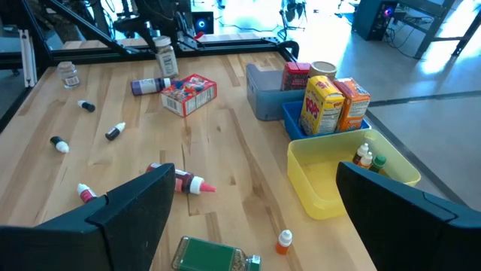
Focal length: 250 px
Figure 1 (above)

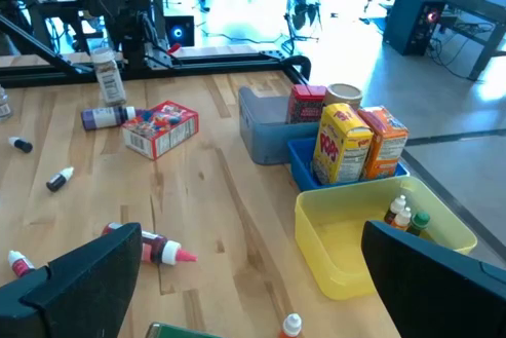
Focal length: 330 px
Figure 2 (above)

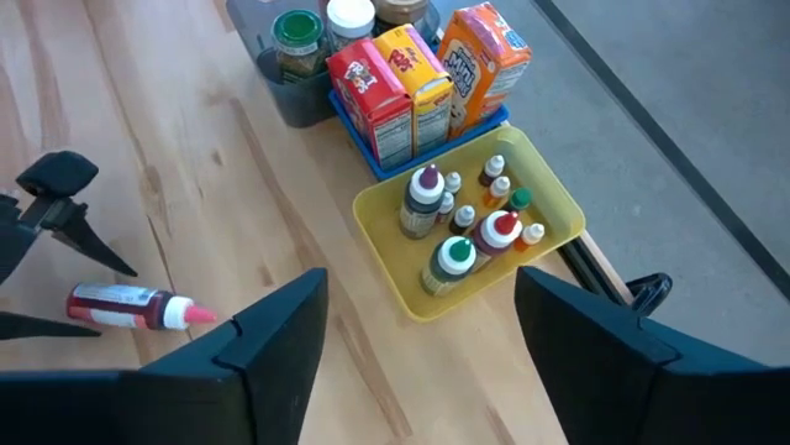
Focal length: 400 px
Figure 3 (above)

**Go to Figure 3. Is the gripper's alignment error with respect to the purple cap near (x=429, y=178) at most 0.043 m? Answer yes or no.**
Yes

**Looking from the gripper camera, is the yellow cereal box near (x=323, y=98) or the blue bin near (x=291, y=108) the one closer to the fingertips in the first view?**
The yellow cereal box

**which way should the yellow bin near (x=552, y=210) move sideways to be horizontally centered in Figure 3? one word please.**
Left

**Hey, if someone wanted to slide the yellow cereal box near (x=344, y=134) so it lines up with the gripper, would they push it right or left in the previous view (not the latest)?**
Left

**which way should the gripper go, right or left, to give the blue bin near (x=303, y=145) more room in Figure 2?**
Left

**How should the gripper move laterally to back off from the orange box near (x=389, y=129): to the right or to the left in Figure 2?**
Left

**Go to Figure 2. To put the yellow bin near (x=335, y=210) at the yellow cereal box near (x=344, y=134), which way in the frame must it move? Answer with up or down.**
Up

